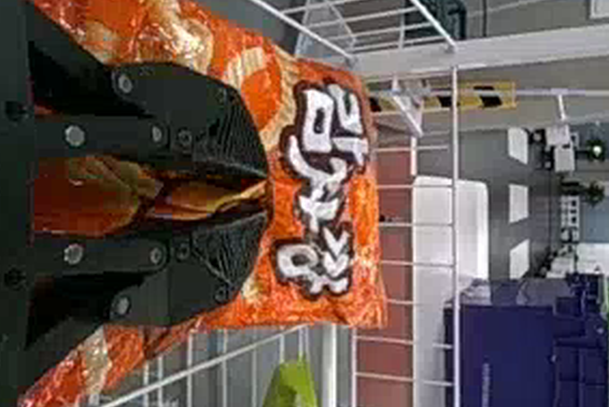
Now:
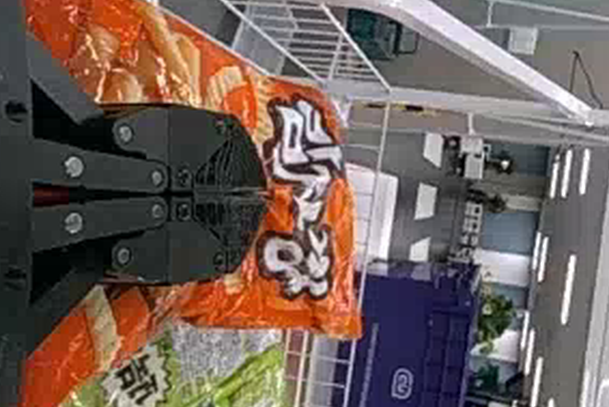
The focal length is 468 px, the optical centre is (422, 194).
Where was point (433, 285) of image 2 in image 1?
[551, 310]
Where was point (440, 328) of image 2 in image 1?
[567, 364]
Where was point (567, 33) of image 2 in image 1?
out of view
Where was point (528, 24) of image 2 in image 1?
out of view
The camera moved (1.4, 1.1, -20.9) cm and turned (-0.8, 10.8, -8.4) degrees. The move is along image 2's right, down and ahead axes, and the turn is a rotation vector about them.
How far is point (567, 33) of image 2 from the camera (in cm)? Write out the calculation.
Match in image 1: out of view, so can't triangulate
Estimated depth ≈ 204.7 cm
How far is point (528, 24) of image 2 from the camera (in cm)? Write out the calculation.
Match in image 1: out of view, so can't triangulate
Estimated depth ≈ 205.3 cm
